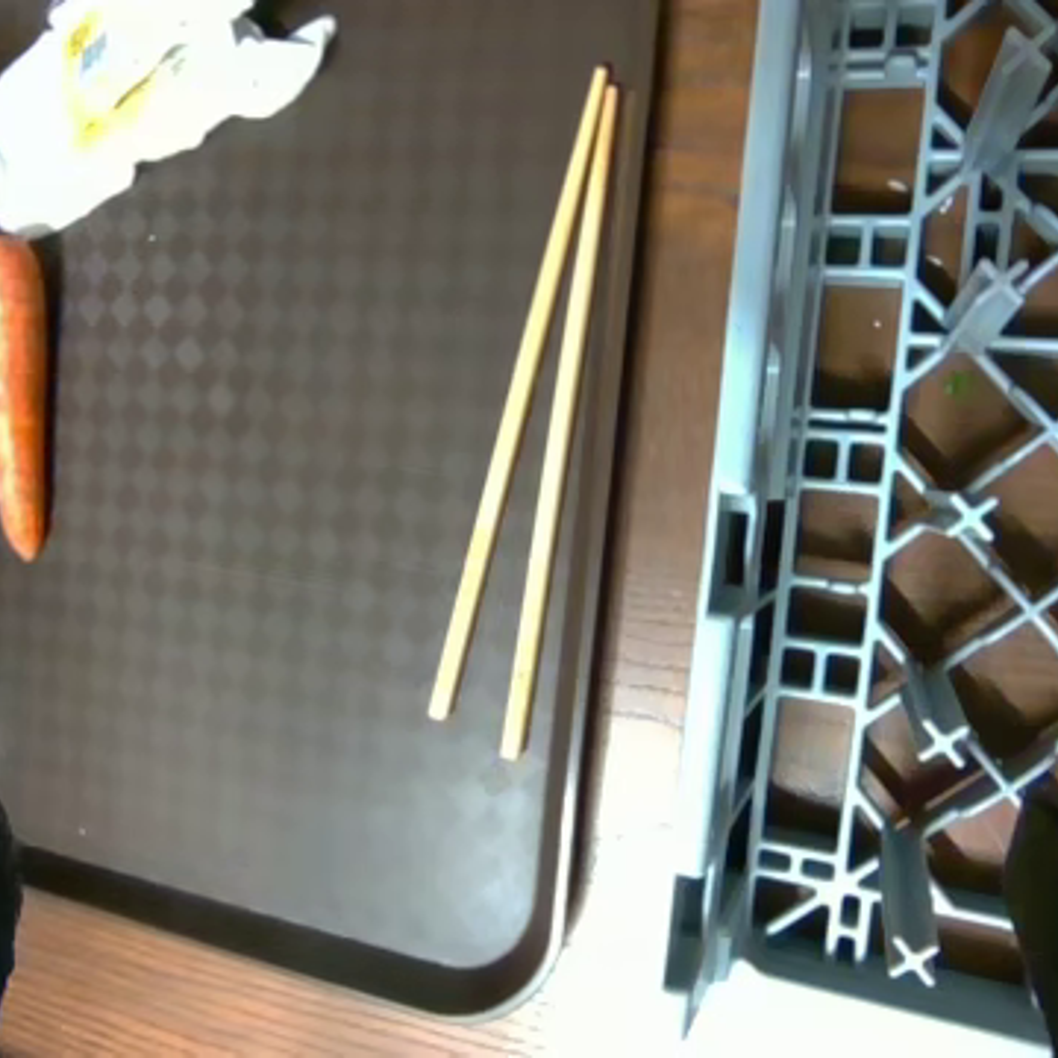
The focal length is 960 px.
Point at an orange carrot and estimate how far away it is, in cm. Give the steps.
Position in the image: (7, 268)
Edge pixels: (1, 235), (26, 561)
Size in the image = sqrt((26 - 1)**2 + (561 - 235)**2) = 327 px
True size ~ 13.8 cm
Depth = focal length * true size / size in the image = 960 * 13.8 / 327 = 40.5 cm
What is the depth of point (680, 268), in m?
0.328
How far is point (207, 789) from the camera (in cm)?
39.8
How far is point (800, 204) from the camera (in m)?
0.256
